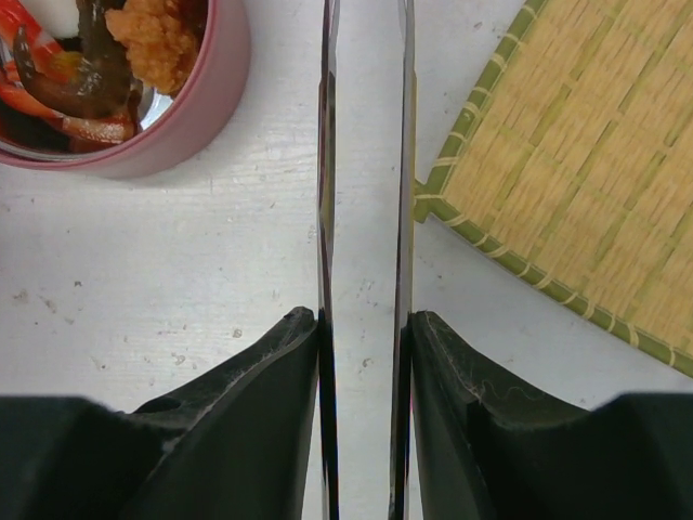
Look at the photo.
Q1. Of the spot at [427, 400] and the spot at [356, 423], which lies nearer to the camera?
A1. The spot at [427, 400].

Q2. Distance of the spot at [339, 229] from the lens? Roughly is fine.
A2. About 27 cm.

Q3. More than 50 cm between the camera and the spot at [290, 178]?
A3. No.

